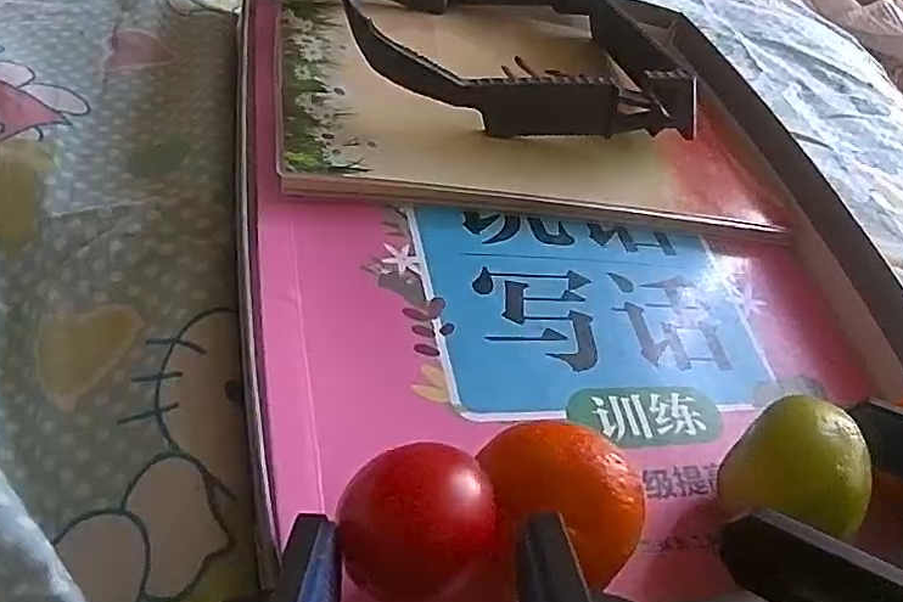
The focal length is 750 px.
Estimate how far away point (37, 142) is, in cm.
20.3
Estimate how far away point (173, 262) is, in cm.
18.4
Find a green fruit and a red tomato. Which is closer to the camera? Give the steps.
Green fruit: at (797, 460), depth ≈ 16.3 cm
Red tomato: at (419, 510), depth ≈ 12.3 cm
Comparison: 12.3 < 16.3
Closer: red tomato
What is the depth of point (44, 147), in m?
0.203
